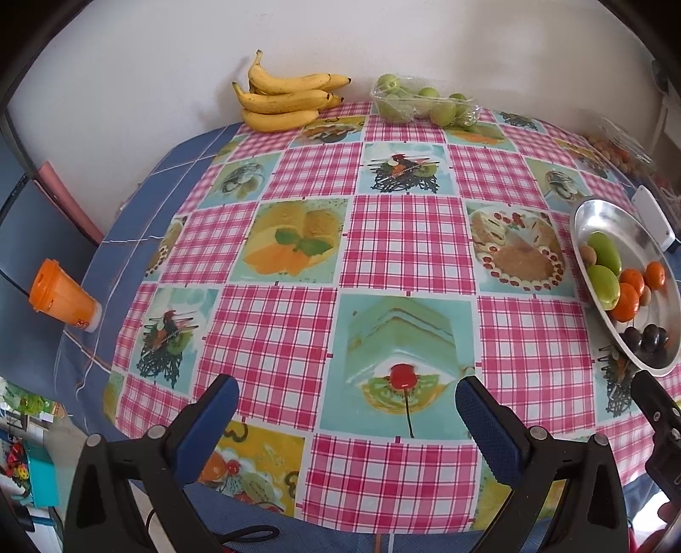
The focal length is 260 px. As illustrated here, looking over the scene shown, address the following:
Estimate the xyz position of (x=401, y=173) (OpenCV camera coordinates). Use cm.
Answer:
(7.0, -15.6, 29.2)

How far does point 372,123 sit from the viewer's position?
14.65 inches

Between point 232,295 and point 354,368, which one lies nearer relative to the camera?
point 354,368

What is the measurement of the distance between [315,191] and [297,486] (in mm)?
305

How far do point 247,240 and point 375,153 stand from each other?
0.679 ft

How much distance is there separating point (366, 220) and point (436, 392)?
181 millimetres

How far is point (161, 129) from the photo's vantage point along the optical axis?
491mm

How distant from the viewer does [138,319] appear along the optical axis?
0.256m

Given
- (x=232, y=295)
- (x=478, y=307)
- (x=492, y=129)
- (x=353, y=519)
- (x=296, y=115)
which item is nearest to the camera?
(x=353, y=519)

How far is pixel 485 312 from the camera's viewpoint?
7.77 inches

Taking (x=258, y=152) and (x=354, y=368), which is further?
(x=258, y=152)

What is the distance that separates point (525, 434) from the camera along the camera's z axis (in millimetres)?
61

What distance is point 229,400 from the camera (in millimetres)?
92

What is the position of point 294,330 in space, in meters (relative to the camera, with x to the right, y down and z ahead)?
(-0.043, 0.027, 0.218)

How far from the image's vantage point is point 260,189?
0.322m

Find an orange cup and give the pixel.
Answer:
[63, 297]

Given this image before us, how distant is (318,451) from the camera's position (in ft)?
0.548

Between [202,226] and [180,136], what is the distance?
1.626 feet
